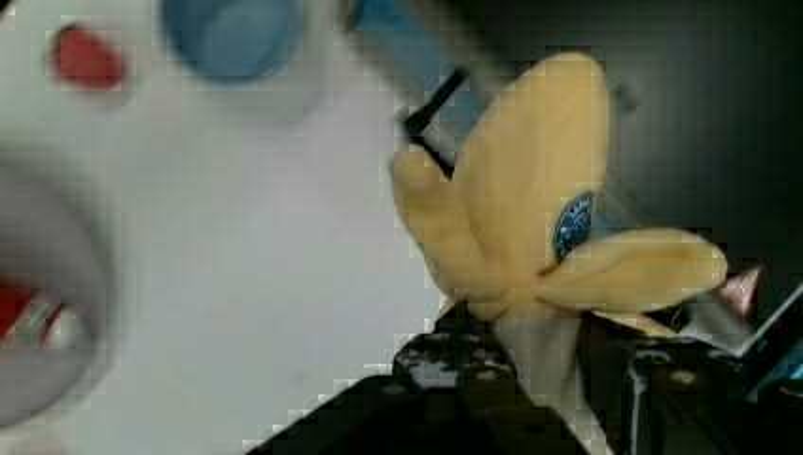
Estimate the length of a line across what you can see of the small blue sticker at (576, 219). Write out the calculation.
Physical size ≈ 2.0 cm
Opposite edges: (563, 258), (585, 193)
Apparent size = √((585 − 563)² + (258 − 193)²) = 69 px
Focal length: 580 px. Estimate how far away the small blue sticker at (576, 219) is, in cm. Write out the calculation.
Depth = focal length × physical size / apparent size = 580 × 2.0 / 69 = 16.8 cm
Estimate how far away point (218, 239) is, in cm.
48.3
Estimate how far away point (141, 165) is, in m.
0.487
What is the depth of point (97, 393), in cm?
48.3
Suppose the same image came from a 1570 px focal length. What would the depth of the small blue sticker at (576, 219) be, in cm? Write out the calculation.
Depth = focal length × physical size / apparent size = 1570 × 2.0 / 69 = 45.5 cm
